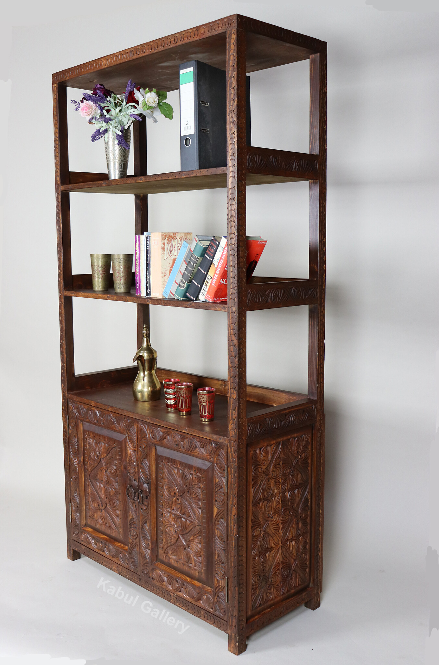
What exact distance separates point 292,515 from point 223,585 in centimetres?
38

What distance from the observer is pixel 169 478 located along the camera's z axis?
8.29 ft

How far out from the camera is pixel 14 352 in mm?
4402

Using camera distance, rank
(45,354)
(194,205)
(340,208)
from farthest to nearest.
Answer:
(45,354) → (194,205) → (340,208)

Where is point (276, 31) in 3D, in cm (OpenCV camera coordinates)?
(19, -103, 218)

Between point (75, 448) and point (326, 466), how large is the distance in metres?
1.21

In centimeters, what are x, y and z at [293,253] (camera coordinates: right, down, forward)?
(36, -38, 308)

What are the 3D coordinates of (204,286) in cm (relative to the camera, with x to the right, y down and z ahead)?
(-6, -17, 238)

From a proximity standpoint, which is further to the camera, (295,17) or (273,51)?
(295,17)

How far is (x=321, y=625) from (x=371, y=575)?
462mm

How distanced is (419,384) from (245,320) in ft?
3.34

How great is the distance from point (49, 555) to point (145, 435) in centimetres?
104

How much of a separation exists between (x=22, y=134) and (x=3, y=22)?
700 mm

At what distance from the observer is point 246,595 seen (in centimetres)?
234

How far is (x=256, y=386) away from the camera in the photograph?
2699mm

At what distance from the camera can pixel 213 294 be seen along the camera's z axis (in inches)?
92.0

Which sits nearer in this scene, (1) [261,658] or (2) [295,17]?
(1) [261,658]

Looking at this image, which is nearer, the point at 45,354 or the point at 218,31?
the point at 218,31

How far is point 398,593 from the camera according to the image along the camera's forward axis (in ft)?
9.00

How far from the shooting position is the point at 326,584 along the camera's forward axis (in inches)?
112

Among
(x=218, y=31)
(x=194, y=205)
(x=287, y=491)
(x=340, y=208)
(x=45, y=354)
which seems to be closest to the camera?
(x=218, y=31)

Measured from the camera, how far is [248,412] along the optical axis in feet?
8.18

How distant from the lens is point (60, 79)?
285 centimetres
